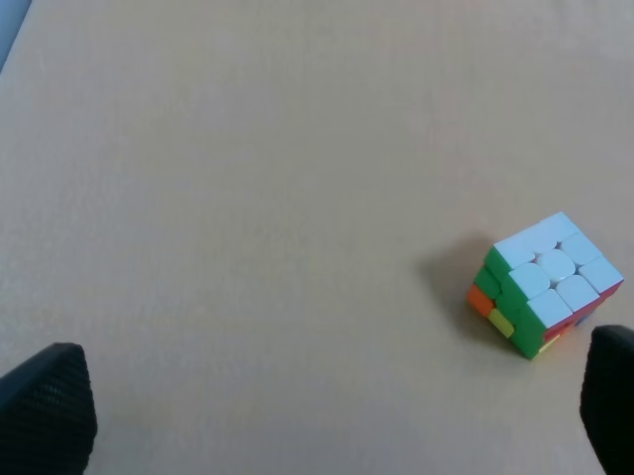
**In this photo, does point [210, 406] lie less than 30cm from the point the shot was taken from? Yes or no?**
No.

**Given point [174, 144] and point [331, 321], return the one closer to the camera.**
Point [331, 321].

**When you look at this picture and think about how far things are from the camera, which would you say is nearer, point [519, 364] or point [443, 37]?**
Point [519, 364].

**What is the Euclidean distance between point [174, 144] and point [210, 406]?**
Roughly 20.5cm.

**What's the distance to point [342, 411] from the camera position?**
Roughly 35.7cm.

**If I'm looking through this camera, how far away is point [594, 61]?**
Roughly 51.6cm.

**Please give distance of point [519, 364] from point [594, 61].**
Roughly 29.0cm.

